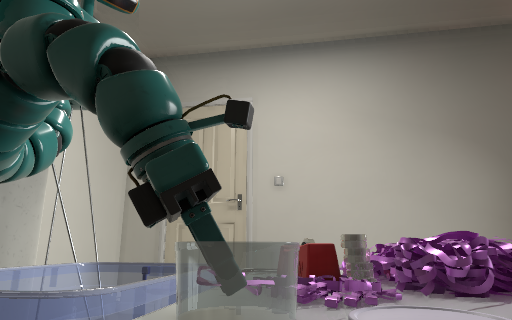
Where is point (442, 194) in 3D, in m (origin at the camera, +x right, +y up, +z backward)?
(1.591, -0.294, -3.019)

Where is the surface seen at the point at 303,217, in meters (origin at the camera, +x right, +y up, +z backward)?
(0.427, -0.517, -3.182)

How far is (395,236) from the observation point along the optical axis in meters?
3.008

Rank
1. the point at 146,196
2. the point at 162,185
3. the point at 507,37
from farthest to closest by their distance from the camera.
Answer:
1. the point at 507,37
2. the point at 146,196
3. the point at 162,185

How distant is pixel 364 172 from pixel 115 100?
121.15 inches

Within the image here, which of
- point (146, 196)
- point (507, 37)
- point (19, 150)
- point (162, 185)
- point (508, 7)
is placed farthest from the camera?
point (507, 37)

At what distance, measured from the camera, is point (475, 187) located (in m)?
2.986

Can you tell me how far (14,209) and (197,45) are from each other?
300.6cm

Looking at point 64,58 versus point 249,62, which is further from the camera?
point 249,62

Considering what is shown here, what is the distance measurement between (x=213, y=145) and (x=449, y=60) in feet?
7.729

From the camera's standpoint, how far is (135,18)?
319.2 centimetres

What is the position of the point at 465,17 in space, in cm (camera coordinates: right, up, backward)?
(187.5, 127.5, -316.7)

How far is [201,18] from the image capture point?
10.466 ft

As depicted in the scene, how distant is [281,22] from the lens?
3245 mm

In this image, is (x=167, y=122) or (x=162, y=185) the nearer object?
(x=162, y=185)

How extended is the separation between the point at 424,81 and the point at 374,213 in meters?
1.316

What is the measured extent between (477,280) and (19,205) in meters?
1.021

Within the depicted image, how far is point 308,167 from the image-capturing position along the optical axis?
3.278 meters

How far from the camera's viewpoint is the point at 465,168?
3034 millimetres

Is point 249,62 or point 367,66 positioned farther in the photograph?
point 249,62

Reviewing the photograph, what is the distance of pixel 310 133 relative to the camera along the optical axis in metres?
3.350

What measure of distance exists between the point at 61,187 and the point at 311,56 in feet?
8.281

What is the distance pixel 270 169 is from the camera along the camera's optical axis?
3338 mm
